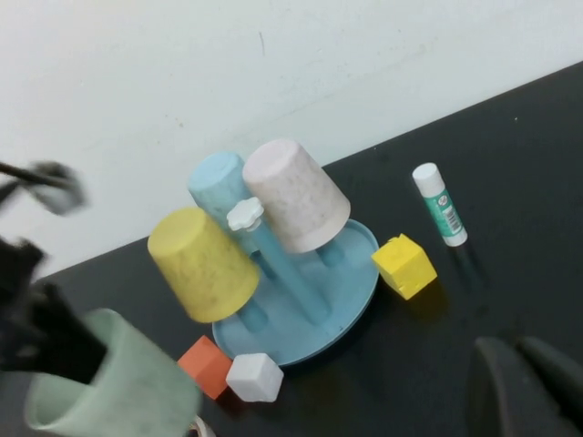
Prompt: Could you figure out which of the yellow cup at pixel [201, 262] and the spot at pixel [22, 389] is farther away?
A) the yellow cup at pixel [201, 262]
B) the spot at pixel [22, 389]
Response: B

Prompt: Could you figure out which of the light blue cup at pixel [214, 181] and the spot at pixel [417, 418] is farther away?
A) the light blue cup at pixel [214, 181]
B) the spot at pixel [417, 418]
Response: A

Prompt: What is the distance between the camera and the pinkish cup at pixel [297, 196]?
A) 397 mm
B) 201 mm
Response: A

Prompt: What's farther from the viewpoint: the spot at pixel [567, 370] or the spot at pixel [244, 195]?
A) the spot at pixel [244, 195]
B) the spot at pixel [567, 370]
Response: A

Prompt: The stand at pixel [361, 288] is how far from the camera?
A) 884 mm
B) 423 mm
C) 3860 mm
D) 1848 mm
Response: B

